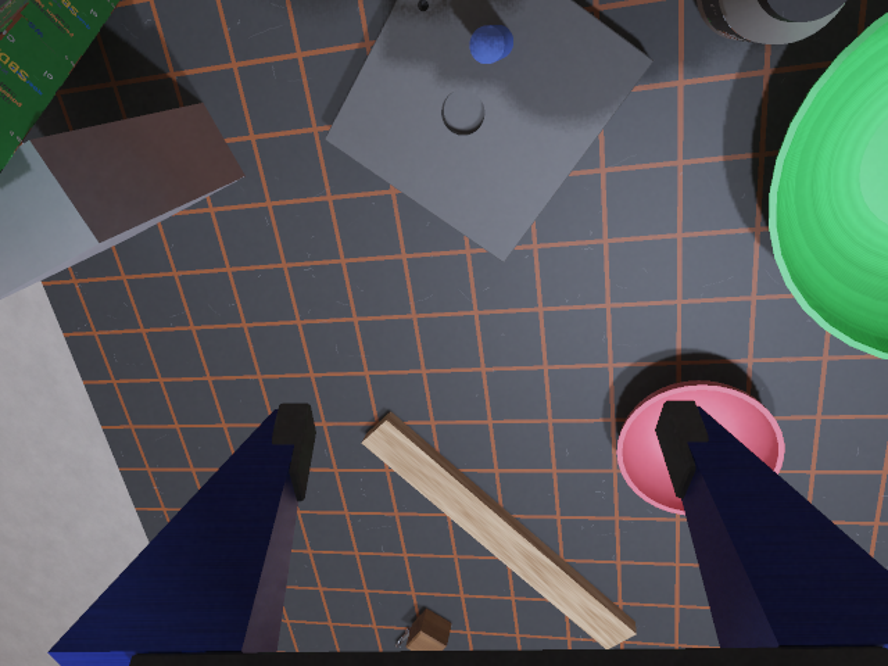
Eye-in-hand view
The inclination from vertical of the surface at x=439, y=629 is 0°.
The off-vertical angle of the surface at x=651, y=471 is 42°.
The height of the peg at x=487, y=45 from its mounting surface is 3.9 cm.
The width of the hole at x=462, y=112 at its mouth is 2.2 cm.
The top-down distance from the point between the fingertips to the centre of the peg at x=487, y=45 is 7.3 cm.
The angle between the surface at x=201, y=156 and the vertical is 0°.
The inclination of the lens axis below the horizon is 62°.
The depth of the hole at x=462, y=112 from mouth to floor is 0.7 cm.
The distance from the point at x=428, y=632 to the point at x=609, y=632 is 13.3 cm.
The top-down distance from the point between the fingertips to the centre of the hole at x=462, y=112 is 5.6 cm.
